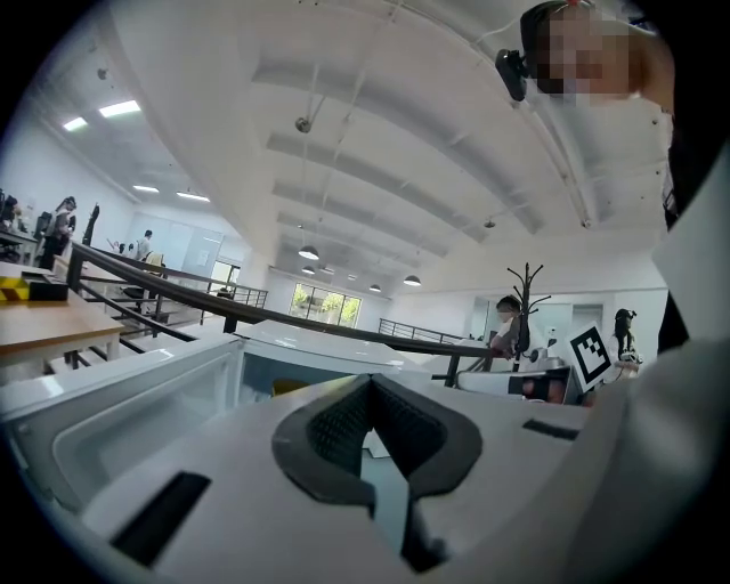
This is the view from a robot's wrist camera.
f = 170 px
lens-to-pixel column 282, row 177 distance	11.0 feet.
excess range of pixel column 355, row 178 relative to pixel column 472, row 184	1.9 feet.
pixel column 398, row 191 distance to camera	10.8 feet.
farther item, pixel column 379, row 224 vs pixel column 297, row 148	Pixel column 379, row 224.
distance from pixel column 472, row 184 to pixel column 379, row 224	8.3 feet.
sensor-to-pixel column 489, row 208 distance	9.9 feet.
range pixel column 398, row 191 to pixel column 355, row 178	3.1 feet.
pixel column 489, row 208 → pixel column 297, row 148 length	13.3 feet.
